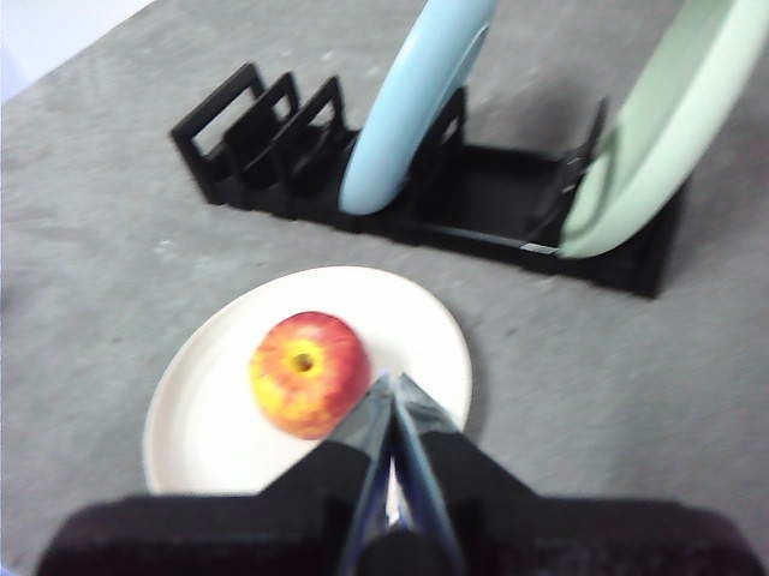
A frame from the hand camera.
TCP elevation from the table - 187 mm
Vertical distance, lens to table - 304 mm
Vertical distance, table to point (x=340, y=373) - 59 mm
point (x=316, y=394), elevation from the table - 60 mm
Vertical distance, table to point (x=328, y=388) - 59 mm
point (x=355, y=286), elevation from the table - 20 mm
